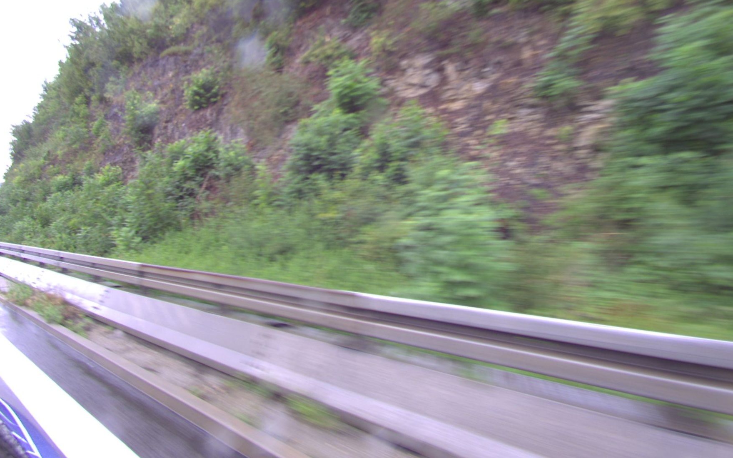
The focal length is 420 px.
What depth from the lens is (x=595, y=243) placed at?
540 centimetres

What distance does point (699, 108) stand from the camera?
18.5 ft

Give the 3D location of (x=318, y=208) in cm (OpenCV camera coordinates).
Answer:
(-97, -40, 828)

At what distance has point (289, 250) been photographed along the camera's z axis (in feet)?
24.5

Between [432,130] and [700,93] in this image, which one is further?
[432,130]

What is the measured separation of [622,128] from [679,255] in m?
2.93

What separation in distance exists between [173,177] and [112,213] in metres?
2.52

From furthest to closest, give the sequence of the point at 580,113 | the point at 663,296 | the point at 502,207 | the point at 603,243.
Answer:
the point at 580,113, the point at 502,207, the point at 603,243, the point at 663,296

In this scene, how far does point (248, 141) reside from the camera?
46.3ft

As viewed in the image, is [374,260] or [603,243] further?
[374,260]

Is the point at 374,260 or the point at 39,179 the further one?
the point at 39,179

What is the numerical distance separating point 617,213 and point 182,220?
34.9 ft

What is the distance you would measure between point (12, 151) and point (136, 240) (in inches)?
2604

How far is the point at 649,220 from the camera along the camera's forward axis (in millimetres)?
6091

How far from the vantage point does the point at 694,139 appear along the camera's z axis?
5.82 m

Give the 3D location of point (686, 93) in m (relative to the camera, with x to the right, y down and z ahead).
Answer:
(4.32, -1.79, 5.75)

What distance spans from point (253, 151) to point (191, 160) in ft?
10.8

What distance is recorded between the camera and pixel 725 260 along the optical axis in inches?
185

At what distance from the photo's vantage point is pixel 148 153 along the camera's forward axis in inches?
822

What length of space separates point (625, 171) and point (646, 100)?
140 cm

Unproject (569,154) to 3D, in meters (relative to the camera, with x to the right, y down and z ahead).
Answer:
(3.52, -1.26, 7.36)

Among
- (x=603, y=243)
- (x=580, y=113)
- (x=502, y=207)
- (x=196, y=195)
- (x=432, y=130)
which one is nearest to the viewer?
(x=603, y=243)

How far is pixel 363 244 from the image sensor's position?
6953 mm
